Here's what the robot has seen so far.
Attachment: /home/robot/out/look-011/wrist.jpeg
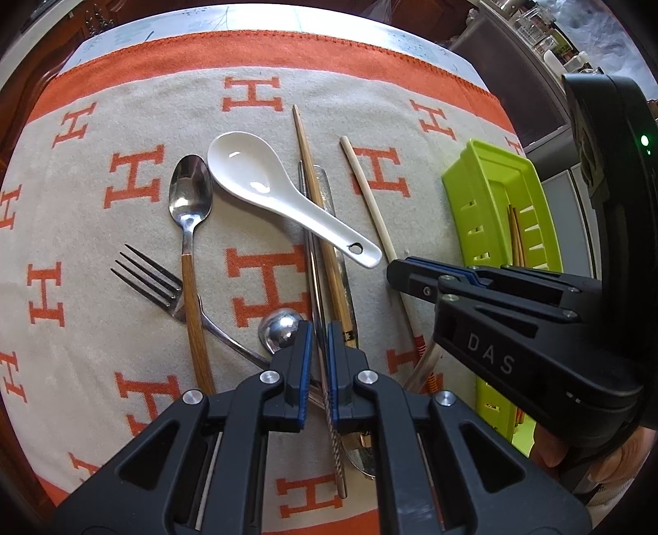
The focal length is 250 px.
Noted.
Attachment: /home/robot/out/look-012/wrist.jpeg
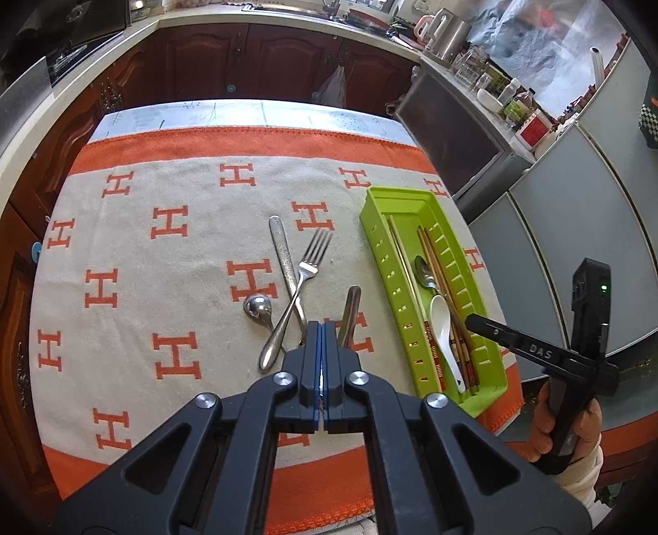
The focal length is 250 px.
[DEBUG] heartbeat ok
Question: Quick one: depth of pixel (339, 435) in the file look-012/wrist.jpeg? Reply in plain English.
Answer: The camera is separated from pixel (339, 435) in the file look-012/wrist.jpeg by 0.203 meters.

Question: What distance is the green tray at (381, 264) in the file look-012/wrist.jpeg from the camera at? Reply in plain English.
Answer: The camera is separated from the green tray at (381, 264) in the file look-012/wrist.jpeg by 0.296 meters.

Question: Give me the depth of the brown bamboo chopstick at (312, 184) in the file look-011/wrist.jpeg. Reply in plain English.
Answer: The brown bamboo chopstick at (312, 184) in the file look-011/wrist.jpeg appears at a camera distance of 0.153 meters.

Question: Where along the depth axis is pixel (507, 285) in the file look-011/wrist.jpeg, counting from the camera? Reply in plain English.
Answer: From the lens, pixel (507, 285) in the file look-011/wrist.jpeg is about 0.112 meters away.

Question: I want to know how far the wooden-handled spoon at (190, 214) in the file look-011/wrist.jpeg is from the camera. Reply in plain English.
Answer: The wooden-handled spoon at (190, 214) in the file look-011/wrist.jpeg sits 0.132 meters from the camera.

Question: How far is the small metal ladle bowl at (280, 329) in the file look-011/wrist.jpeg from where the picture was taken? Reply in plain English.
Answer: The picture puts the small metal ladle bowl at (280, 329) in the file look-011/wrist.jpeg at a depth of 0.135 meters.

